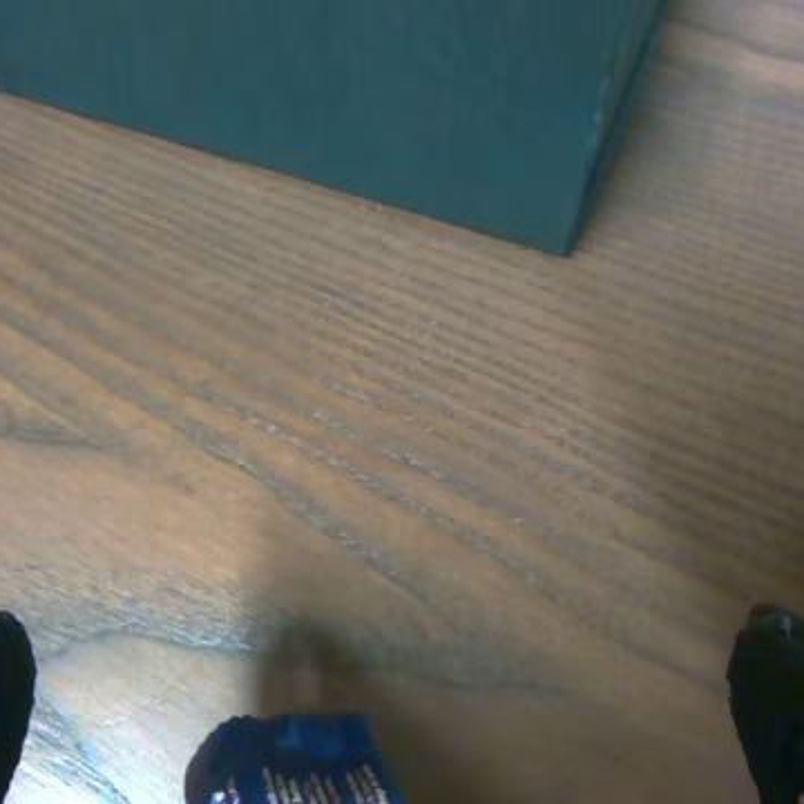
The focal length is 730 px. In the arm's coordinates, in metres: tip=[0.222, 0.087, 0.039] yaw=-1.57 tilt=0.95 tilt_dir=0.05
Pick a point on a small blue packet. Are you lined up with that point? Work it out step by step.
Small blue packet: at (295, 758)
Where the gripper would land if it went straight down: (393, 711)
Offset right in the picture ≈ -0.015 m
Offset up in the picture ≈ -0.009 m
Picture right, in the arm's axes = (cos(yaw), sin(yaw)) = (cos(-1.57), sin(-1.57)) = (0.001, -1.000)
Picture up, in the arm's axes = (-sin(yaw), cos(yaw)) = (1.000, 0.001)
Move = offset right × picture right + offset up × picture up = -0.015 × (0.001, -1.000) + (-0.009) × (1.000, 0.001) = (-0.009, 0.015) m
Target = tip + move = (0.222, 0.087) + (-0.009, 0.015) = (0.213, 0.102) m
Length of the move = √((-0.009)² + 0.015²) = 0.017 m
Lined up (within 0.02 m)? 0.017 < 0.02, so yes
